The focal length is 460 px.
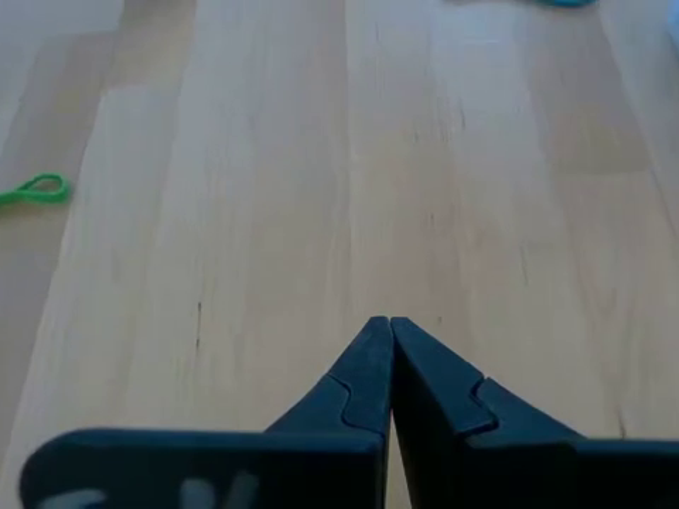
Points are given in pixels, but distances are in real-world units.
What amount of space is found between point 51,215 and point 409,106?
0.19 meters

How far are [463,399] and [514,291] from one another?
0.14m

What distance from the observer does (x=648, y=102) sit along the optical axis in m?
0.23

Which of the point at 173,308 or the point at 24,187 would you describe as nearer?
the point at 173,308

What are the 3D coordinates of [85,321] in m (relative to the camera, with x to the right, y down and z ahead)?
(-0.112, 0.030, 0.199)

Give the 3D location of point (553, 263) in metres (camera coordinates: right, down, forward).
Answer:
(0.091, 0.004, 0.196)

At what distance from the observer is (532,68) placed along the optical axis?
9.60 inches

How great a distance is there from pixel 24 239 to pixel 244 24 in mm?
171

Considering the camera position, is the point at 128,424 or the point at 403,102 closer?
the point at 128,424

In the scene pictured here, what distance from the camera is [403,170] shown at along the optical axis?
0.22 m

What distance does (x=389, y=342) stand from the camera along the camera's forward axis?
0.09 metres

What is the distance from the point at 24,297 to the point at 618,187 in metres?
0.28

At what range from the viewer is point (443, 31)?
10.22 inches

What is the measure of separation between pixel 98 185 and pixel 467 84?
0.20 metres

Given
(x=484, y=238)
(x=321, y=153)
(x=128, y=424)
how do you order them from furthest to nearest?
(x=321, y=153) > (x=484, y=238) > (x=128, y=424)

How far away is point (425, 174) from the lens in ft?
0.72

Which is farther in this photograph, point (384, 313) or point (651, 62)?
point (651, 62)

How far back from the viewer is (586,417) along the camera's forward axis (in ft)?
0.56

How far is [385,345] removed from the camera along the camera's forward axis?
0.09 meters

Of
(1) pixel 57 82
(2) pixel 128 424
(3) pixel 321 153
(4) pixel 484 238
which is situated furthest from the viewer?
(1) pixel 57 82

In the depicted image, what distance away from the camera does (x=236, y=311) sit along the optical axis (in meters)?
0.20

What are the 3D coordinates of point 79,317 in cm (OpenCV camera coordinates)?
(-11.5, 2.8, 20.0)

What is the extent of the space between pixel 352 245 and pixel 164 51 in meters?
0.17
